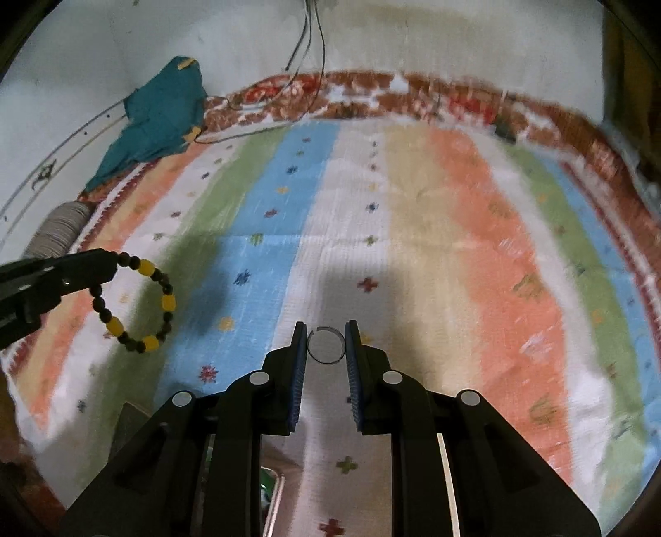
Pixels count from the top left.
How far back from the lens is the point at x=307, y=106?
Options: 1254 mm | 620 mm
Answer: 620 mm
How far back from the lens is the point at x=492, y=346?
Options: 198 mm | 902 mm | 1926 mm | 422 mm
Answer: 198 mm
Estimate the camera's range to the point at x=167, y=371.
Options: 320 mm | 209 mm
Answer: 209 mm
